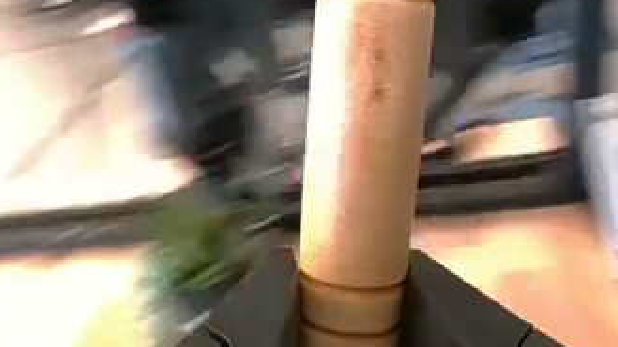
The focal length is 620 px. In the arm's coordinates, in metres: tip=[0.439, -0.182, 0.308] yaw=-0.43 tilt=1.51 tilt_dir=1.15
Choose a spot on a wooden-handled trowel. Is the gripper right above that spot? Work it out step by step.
Wooden-handled trowel: at (370, 82)
Going straight down, the gripper lands at: (345, 288)
Gap right in the picture ≈ 0.007 m
Gap up in the picture ≈ -0.006 m (measured in the arm's xy plane; from this camera angle, the point appears above the landing spot)
Picture right, in the arm's axes = (cos(yaw), sin(yaw)) = (cos(-0.43), sin(-0.43)) = (0.909, -0.417)
Picture up, in the arm's axes = (-sin(yaw), cos(yaw)) = (0.417, 0.909)
Move = gap right × picture right + gap up × picture up = 0.007 × (0.909, -0.417) + (-0.006) × (0.417, 0.909) = (0.004, -0.008) m
Goal = tip + move = (0.439, -0.182) + (0.004, -0.008) = (0.443, -0.190) m
Length of the move = √(0.004² + (-0.008)²) = 0.009 m
Lined up (within 0.02 m)? 0.009 < 0.02, so yes
